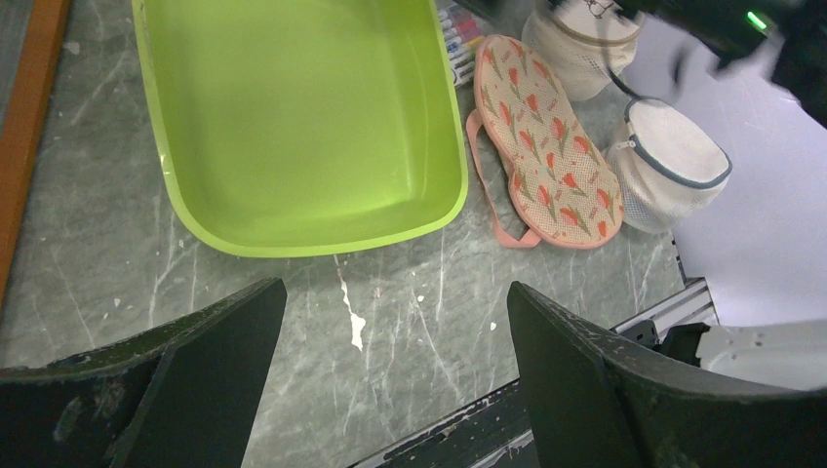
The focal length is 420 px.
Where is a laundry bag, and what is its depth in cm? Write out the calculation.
Location: (670, 163)
Opposite edges: (616, 130), (698, 209)
Span in pixels = sqrt((698 - 616)**2 + (209 - 130)**2) = 114 px
Real span ~ 15.5 cm
Distance = focal length * real span / span in pixels = 420 * 15.5 / 114 = 57.1 cm
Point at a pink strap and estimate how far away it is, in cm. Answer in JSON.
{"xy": [530, 241], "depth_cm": 55.8}
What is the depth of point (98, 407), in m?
0.062
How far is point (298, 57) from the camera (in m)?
0.450
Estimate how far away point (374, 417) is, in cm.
43.0
